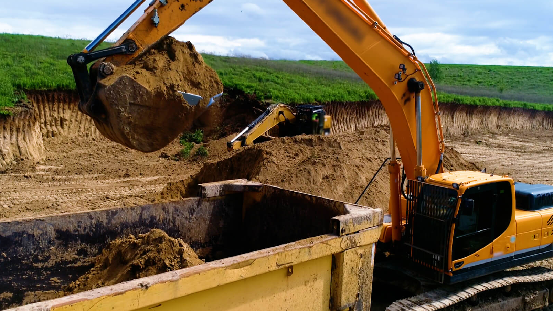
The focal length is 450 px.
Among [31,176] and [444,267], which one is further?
[31,176]

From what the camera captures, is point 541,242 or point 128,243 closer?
point 128,243

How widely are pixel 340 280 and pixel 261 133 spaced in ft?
29.1

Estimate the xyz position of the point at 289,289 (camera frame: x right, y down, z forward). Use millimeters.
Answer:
(87, 901, 3049)

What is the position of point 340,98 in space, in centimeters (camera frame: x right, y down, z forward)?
(276, -246, 1943)

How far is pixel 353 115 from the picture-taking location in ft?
66.2

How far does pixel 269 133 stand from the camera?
590 inches

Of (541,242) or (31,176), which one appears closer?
(541,242)

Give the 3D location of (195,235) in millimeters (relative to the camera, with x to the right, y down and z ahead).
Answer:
(-851, 845, 4756)

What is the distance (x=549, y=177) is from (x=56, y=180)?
14.0 m

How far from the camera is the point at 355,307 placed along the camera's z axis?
11.4ft

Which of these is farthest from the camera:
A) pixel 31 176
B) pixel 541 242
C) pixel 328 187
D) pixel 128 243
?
pixel 31 176

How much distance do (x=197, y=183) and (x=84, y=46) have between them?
49.7 feet

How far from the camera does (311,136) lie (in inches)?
430

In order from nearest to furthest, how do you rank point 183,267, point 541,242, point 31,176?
point 183,267 → point 541,242 → point 31,176

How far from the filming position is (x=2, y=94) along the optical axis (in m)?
12.6

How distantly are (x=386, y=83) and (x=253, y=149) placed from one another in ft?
17.2

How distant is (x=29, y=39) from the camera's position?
2143 centimetres

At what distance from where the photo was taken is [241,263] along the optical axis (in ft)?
8.88

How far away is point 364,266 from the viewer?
3.50m

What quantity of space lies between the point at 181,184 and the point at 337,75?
18955mm

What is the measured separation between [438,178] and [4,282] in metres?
4.21

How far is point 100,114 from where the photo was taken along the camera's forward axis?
12.3 ft
